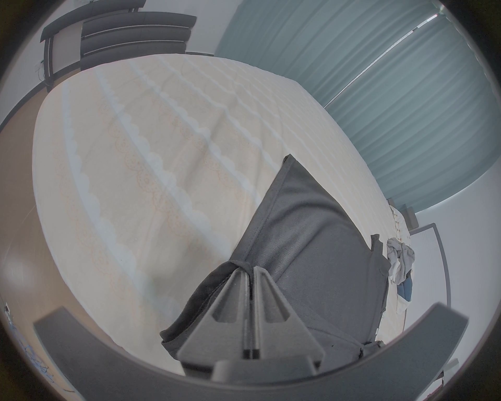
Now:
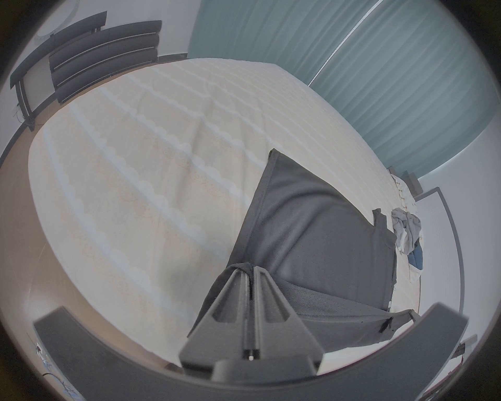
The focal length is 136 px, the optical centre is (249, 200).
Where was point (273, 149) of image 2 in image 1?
[289, 155]
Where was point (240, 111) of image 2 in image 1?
[261, 114]
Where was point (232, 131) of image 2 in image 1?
[251, 129]
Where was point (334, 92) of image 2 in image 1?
[347, 118]
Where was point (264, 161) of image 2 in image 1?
[279, 165]
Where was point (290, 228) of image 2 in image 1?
[296, 234]
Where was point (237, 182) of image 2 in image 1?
[251, 178]
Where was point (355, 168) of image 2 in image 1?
[359, 192]
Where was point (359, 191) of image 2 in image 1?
[361, 214]
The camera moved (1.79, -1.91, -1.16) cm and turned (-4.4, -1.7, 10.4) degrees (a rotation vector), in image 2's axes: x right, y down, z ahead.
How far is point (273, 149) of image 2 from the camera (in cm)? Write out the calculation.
Match in image 1: (289, 155)
Lens distortion: small
With the camera's turn undone = (289, 155) rotated by (4.4, 1.7, -10.4) degrees = (285, 135)
Parallax in y = 135 - 149 = -14 px
Pixels from centre = 135 - 200 = -65 px
Depth = (focal length · move down - pixels from centre · move ahead) / parallax = (136 · (-1.91) - (-65) · (-1.16)) / (-14) = (-259.76 - 75.4) / (-14) = -335.16 / (-14) = 23.9 cm
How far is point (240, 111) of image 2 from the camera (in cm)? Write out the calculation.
Match in image 1: (261, 114)
Lens distortion: too large to triangulate
Estimated depth ≈ 27.5 cm
